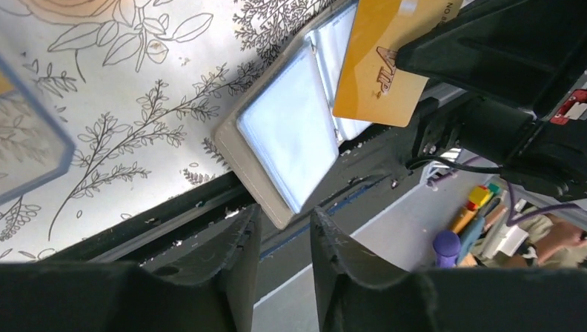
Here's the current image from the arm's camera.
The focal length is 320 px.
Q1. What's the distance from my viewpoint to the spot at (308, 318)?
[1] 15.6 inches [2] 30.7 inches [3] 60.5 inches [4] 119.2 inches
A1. 1

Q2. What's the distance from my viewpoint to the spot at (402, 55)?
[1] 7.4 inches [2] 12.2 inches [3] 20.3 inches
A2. 1

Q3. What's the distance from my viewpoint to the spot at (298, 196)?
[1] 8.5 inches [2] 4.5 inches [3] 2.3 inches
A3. 1

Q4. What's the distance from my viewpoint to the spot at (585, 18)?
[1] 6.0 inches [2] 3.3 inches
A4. 1

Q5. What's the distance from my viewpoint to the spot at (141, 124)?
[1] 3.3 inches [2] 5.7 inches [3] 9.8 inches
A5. 2

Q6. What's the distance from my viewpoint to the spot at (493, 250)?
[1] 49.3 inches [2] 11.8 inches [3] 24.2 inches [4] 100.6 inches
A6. 1

